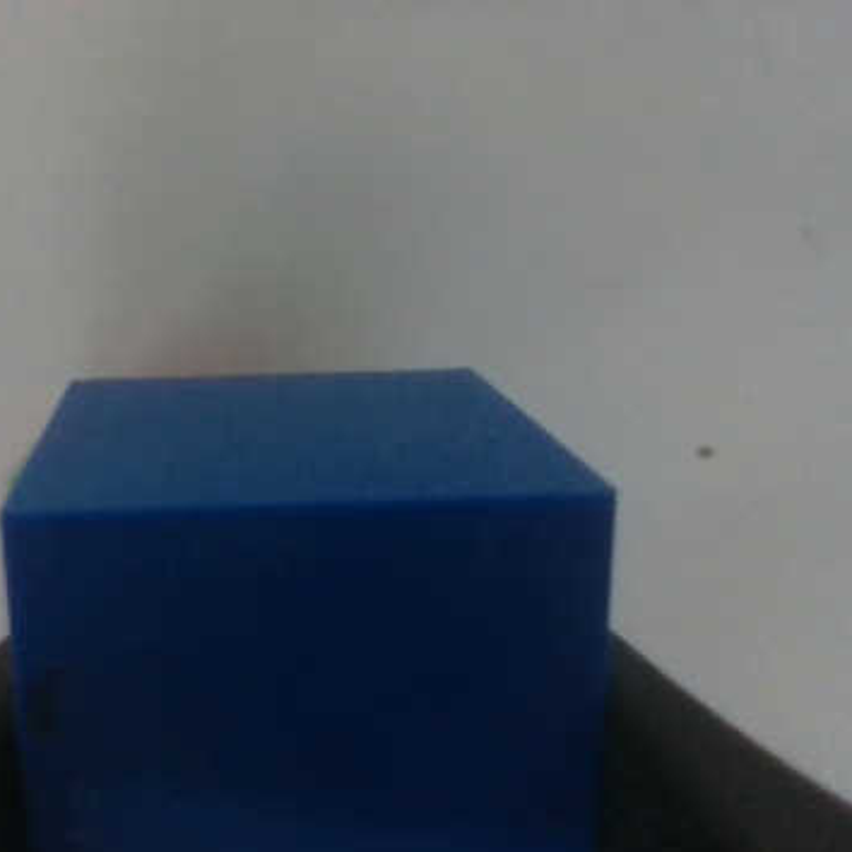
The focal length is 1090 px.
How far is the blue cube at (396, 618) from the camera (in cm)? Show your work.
True size ≈ 5.8 cm
Endpoints: (13, 618), (605, 618)
Apparent size = 605 - 13 = 592 px
Depth = focal length · true size / apparent size = 1090 · 5.8 / 592 = 10.7 cm
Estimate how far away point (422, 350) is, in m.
0.274
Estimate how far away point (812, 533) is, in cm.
28.7
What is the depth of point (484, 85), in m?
0.271
